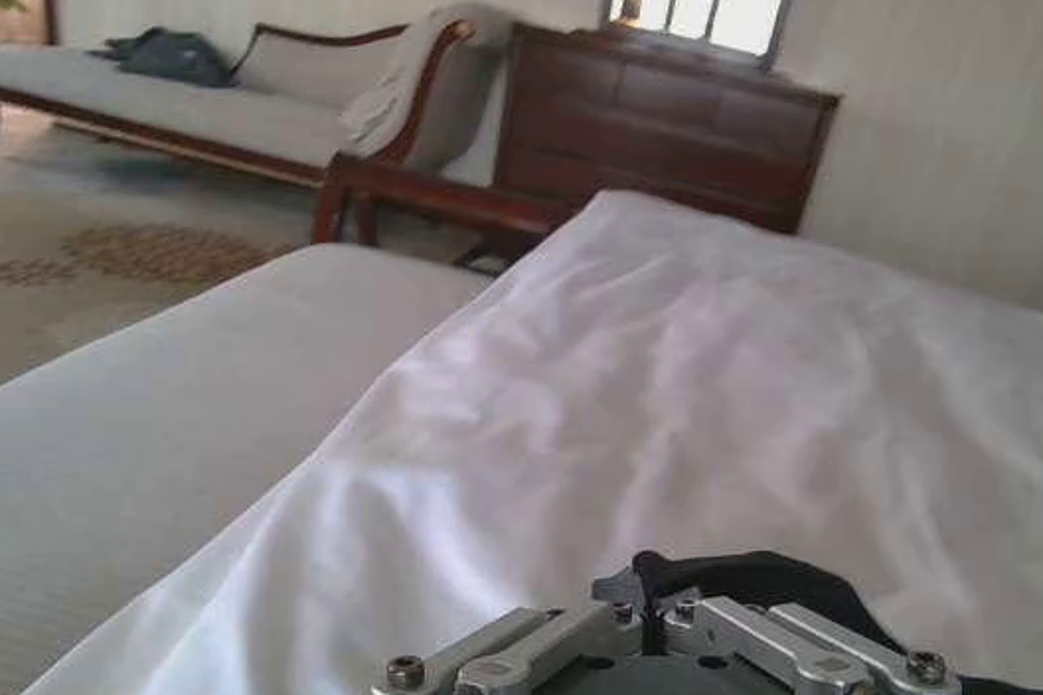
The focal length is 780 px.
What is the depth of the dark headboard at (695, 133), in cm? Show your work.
True span ≈ 110.5 cm
Endpoints: (506, 107), (823, 151)
Span in pixels = sqrt((823 - 506)^2 + (151 - 107)^2) = 320 px
Distance from the camera = focal length * true span / span in pixels = 780 * 110.5 / 320 = 269.3 cm
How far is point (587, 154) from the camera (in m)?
2.741
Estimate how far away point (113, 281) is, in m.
2.091
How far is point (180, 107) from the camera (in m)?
2.629
